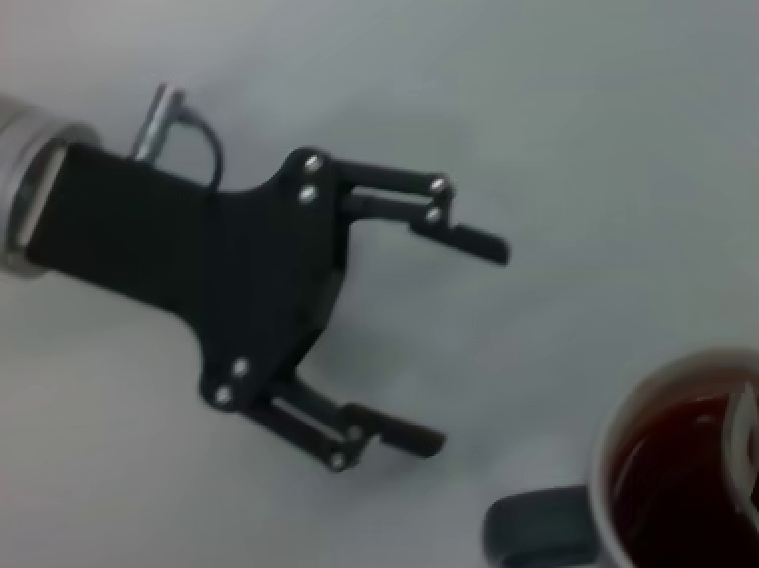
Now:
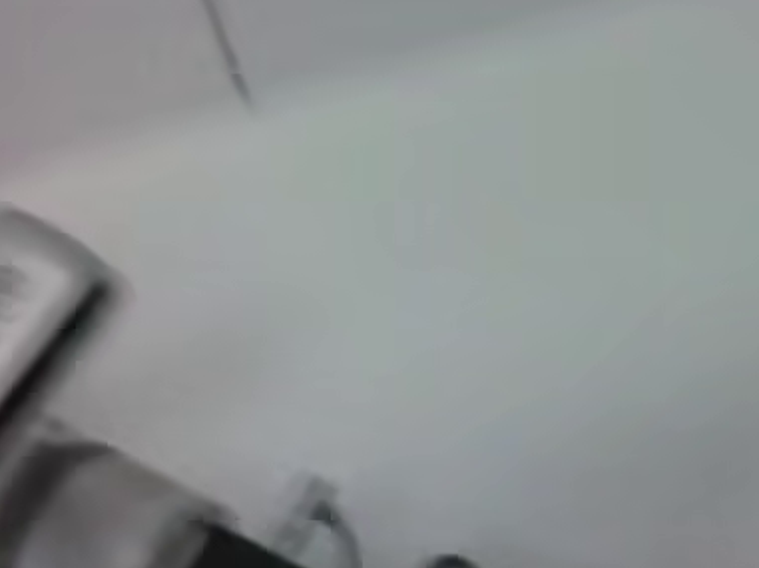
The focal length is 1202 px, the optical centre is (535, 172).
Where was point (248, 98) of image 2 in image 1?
out of view
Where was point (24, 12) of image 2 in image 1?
out of view
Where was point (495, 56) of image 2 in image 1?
out of view
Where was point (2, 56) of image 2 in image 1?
out of view
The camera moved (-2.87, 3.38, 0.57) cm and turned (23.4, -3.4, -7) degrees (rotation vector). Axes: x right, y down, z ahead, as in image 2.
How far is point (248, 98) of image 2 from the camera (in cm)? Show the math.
Match in image 1: out of view, so can't triangulate
Estimated depth ≈ 72.9 cm
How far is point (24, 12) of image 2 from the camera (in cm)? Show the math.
Match in image 1: out of view, so can't triangulate
Estimated depth ≈ 68.0 cm
